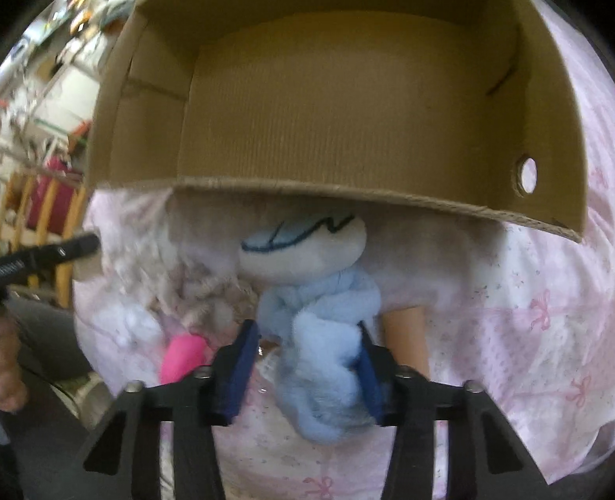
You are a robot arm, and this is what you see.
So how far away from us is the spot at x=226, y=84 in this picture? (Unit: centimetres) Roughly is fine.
About 18 cm
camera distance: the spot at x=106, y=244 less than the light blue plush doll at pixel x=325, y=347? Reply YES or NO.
NO
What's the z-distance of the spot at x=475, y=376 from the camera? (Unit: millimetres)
About 100 mm
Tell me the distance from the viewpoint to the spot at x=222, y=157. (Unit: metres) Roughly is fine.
About 0.18 m
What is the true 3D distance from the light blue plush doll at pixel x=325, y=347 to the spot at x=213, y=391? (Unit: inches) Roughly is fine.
About 2 in
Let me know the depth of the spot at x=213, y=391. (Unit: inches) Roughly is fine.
About 3 in
